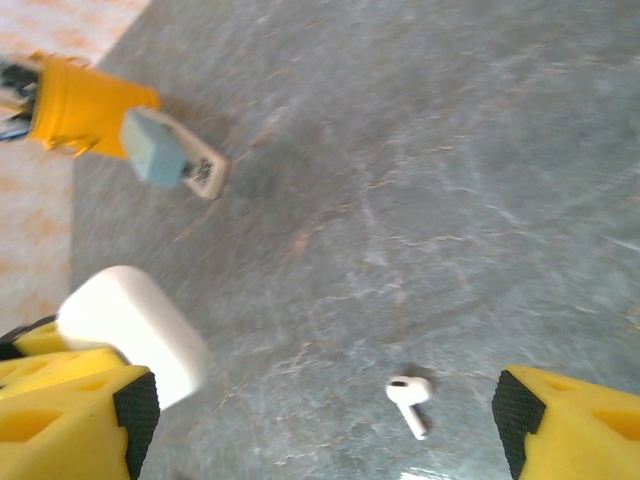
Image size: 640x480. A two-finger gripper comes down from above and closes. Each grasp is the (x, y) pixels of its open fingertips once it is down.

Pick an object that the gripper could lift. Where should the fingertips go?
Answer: [[384, 386], [447, 400]]

